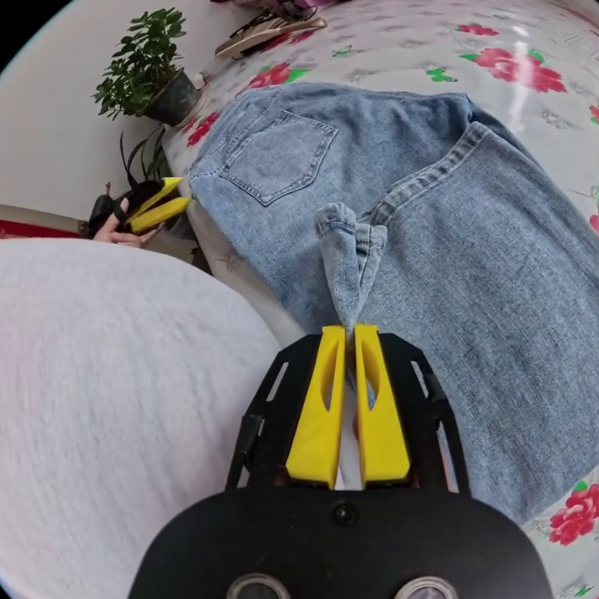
[INFO] deeper object, pixel (492, 156) vs pixel (235, 262): Pixel (235, 262)
[INFO] camera range to pixel (517, 288): 13.3 centimeters
[INFO] pixel (216, 241) to pixel (492, 156) straight line: 38.9 centimeters
[INFO] which farther pixel (373, 128) or pixel (462, 396): Pixel (373, 128)
[INFO] pixel (441, 269) range from camera: 17.6 centimeters
[INFO] range to pixel (216, 241): 38.1 centimeters
